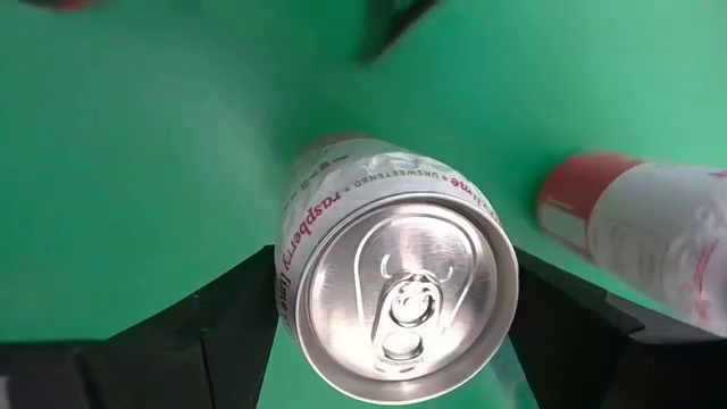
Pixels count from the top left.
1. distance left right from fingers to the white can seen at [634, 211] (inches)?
4.2 inches right
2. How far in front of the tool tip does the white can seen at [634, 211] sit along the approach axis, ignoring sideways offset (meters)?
0.051 meters
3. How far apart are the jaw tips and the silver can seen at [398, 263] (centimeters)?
2.6 centimeters
